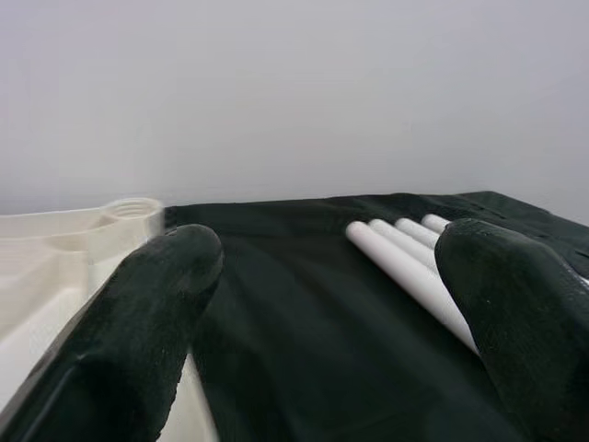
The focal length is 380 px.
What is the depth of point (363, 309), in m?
0.33
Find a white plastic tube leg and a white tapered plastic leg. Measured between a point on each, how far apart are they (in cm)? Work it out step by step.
White plastic tube leg: pixel (409, 273), depth: about 35.6 cm
White tapered plastic leg: pixel (416, 230), depth: about 44.7 cm
Gap across the image: about 5.2 cm
Depth gap = 44.7 - 35.6 = 9.1 cm
Distance = sqrt(gap across the image^2 + depth gap^2) = sqrt(5.2^2 + 9.1^2) = 10.5 cm
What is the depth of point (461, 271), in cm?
8.7
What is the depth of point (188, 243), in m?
0.08
